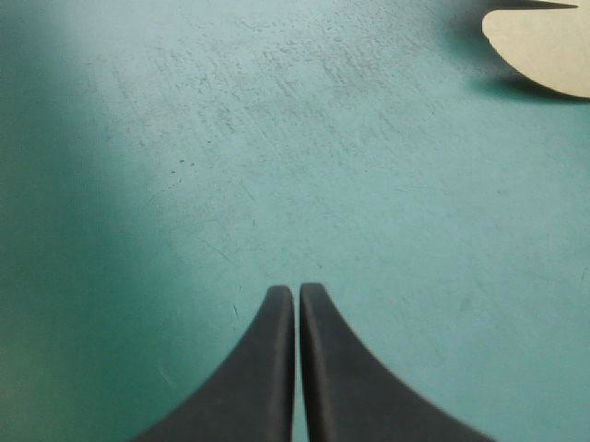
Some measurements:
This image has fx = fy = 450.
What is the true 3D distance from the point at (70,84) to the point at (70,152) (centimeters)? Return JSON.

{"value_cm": 10.7}

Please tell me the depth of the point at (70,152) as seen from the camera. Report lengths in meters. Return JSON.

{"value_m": 0.405}

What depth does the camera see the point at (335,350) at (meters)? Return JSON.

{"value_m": 0.083}

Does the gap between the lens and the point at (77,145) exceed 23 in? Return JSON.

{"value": false}

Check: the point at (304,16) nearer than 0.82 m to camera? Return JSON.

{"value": true}

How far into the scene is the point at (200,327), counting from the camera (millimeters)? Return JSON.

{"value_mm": 290}

